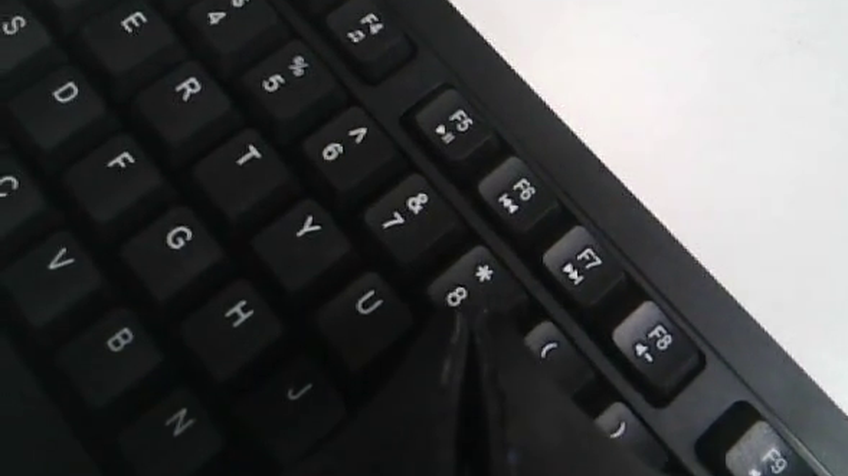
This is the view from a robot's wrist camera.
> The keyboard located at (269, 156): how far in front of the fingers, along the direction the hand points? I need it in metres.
Still 0.033 m.
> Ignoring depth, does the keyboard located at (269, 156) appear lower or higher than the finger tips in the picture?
The keyboard located at (269, 156) is higher in the picture.
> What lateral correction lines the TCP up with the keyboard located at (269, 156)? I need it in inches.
Looks like 1.5 in to the left.
